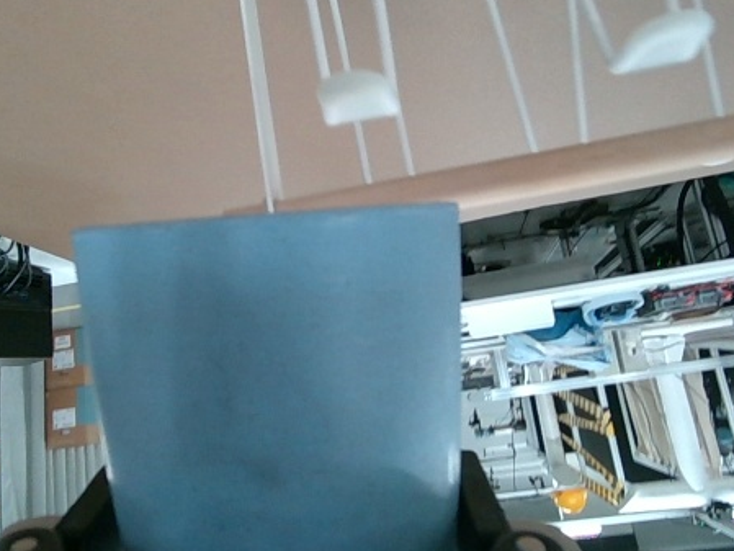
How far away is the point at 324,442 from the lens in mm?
104

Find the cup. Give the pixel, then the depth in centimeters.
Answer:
[281,412], 10.1 centimeters

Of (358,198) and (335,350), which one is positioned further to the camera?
(358,198)

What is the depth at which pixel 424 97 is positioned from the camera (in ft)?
1.67

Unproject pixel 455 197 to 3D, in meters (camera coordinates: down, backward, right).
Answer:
(-0.025, -0.200, 0.028)

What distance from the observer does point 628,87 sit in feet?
1.81

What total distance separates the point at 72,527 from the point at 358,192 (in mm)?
126

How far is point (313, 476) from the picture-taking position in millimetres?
105

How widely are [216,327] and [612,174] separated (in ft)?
0.47

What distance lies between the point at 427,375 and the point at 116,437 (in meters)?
0.06

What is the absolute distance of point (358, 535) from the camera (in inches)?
4.35

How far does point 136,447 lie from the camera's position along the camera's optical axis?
0.353 feet

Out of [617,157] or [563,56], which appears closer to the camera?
[617,157]

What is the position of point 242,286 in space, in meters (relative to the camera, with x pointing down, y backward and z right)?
(0.002, -0.095, -0.019)

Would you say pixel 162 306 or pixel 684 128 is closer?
pixel 162 306

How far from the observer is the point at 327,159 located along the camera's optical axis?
60.2cm

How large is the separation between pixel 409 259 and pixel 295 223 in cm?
2.0

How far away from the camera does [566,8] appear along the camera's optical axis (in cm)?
41.8
